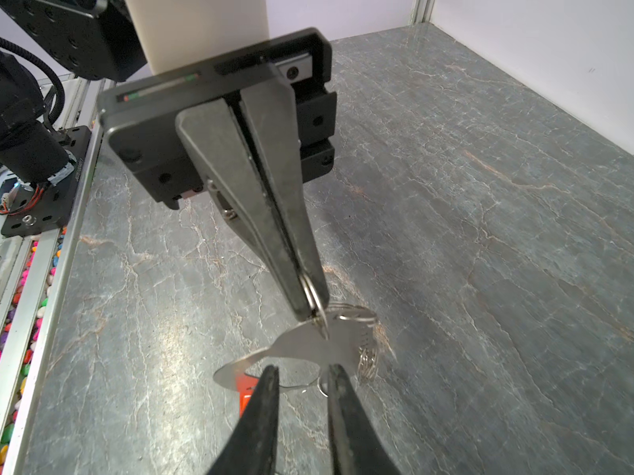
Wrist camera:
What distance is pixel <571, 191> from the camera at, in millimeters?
That's 338 mm.

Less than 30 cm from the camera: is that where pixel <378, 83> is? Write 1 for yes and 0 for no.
0

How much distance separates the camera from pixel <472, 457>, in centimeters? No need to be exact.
20 cm or so.

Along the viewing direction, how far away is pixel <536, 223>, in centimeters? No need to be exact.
That's 31 cm.

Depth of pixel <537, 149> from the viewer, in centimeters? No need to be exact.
Roughly 38 cm from the viewpoint.

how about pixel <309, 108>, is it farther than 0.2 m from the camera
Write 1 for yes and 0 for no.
0

